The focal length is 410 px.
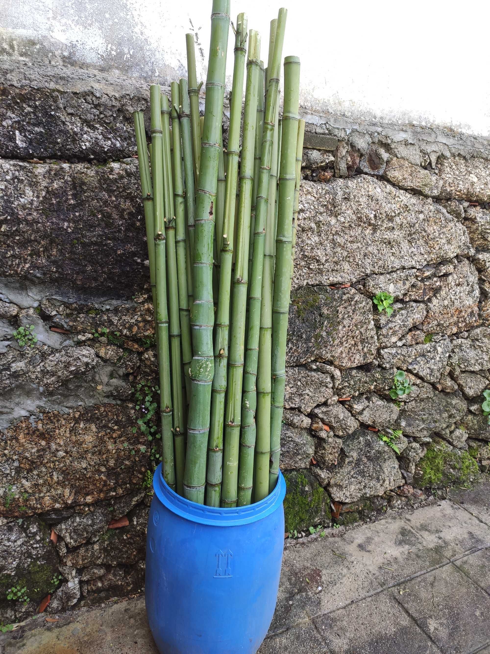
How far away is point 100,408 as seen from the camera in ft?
5.40

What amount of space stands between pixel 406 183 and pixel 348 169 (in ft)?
1.05

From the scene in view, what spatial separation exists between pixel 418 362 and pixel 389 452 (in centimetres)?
52

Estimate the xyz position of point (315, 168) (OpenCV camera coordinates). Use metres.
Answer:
(0.31, -0.70, 1.82)

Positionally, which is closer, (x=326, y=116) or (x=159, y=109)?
(x=159, y=109)

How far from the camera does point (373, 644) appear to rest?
160 cm

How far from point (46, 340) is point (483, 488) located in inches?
101

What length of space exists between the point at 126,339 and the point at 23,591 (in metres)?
1.06

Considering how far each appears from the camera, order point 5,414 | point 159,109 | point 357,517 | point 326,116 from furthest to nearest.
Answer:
point 357,517
point 326,116
point 5,414
point 159,109

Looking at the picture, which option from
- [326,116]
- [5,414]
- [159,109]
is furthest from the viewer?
[326,116]

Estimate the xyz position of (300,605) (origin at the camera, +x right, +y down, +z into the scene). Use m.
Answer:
(0.24, 1.18, 1.75)

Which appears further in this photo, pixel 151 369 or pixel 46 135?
pixel 151 369

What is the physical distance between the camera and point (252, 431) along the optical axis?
4.35 ft

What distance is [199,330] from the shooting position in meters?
1.20

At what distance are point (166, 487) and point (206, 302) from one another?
2.06 feet

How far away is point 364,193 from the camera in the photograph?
1894 mm

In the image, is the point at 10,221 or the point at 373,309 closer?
the point at 10,221

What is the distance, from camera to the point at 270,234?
130cm

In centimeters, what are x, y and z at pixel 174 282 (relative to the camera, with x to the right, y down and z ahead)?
(-22, -14, 128)

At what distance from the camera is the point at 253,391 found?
1.31 m

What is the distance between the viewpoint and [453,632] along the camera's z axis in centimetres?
166

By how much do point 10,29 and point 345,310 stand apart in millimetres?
1665

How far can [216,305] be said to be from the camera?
1338 mm
